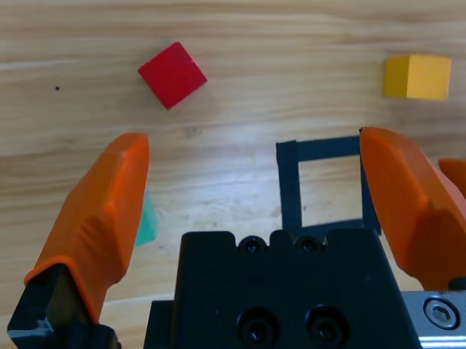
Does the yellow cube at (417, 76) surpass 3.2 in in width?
no
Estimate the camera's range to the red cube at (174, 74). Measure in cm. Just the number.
29.6
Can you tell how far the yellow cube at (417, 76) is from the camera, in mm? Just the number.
326
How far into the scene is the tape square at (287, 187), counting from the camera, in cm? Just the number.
35.6
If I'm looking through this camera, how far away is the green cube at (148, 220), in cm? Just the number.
30.3
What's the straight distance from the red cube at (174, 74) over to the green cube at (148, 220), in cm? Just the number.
11.9
